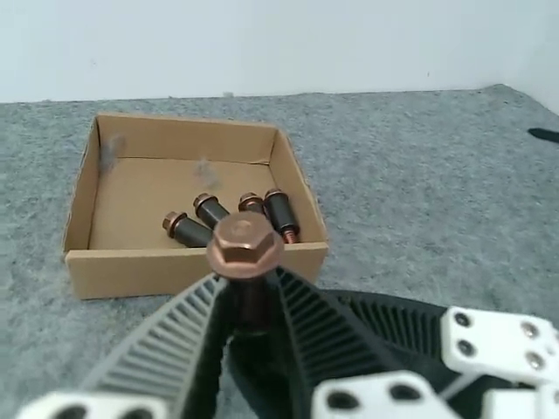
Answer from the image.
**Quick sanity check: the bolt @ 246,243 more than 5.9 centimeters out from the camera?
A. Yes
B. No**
A

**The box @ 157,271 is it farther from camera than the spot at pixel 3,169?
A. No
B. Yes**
A

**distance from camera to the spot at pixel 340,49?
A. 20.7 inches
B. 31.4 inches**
A

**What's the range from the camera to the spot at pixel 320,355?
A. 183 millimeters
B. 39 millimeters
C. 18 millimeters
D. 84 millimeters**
D

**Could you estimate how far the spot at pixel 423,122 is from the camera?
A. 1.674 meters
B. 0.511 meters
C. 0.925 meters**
B

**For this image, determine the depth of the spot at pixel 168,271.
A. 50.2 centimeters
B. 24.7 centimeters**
B

